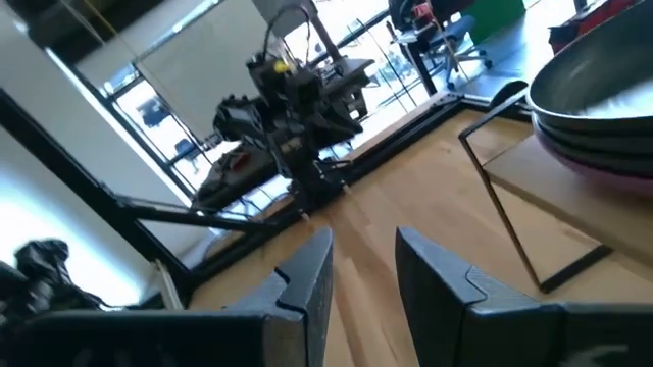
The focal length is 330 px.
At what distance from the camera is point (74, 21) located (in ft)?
9.475

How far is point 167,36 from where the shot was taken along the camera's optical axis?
2848 mm

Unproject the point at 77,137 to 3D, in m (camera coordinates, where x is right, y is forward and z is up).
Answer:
(-2.326, 2.973, 0.424)

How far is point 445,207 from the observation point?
1.633 ft

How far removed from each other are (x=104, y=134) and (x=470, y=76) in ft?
11.614

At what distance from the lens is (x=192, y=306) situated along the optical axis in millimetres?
685

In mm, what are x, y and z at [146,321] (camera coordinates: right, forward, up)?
(-20, 35, -14)

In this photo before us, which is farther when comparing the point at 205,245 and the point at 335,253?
the point at 205,245

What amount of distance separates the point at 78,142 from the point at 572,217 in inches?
146.98

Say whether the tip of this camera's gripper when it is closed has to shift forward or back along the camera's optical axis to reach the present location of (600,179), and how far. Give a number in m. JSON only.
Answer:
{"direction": "forward", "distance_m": 0.061}

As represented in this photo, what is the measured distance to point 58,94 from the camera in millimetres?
2897

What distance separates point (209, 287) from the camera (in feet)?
2.328

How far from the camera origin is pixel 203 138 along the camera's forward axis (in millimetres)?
3157

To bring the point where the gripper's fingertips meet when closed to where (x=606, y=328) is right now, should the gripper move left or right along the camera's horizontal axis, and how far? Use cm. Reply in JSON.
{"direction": "right", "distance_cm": 1.9}

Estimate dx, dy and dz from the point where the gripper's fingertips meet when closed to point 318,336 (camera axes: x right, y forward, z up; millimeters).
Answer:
(-14, -36, -15)

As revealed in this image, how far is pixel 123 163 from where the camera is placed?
3.165 metres

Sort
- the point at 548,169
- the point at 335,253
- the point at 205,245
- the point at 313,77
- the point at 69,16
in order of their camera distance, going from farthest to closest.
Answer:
the point at 69,16 > the point at 205,245 > the point at 335,253 > the point at 313,77 > the point at 548,169

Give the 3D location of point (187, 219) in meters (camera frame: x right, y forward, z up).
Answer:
(-0.306, 0.690, -0.075)

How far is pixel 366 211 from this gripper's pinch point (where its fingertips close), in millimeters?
505

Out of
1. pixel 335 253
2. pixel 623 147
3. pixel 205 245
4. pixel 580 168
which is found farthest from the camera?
pixel 205 245

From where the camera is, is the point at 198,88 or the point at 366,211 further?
the point at 198,88

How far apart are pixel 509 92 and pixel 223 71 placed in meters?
2.819

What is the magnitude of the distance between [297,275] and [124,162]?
3698mm

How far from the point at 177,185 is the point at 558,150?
12.096ft

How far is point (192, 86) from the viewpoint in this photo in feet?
9.773

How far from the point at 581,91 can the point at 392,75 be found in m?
3.209

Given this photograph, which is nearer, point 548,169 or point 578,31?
point 548,169
